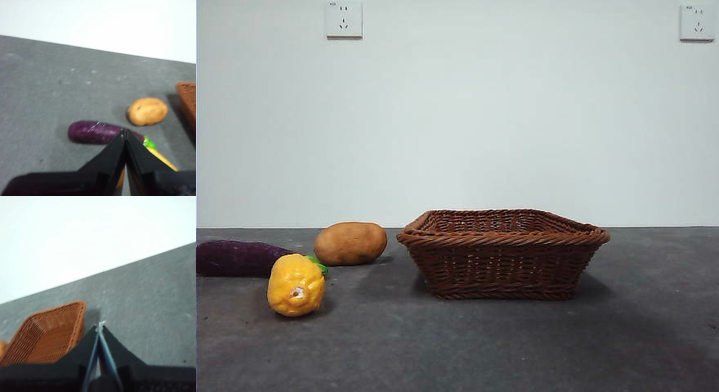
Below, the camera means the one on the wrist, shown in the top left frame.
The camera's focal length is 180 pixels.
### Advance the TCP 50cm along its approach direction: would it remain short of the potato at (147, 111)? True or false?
false

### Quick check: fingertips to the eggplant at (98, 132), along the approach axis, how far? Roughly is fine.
18cm along the approach axis.

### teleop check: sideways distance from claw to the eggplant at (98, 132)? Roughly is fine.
5cm to the left.

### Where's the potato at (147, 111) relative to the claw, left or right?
From what I can see, right.

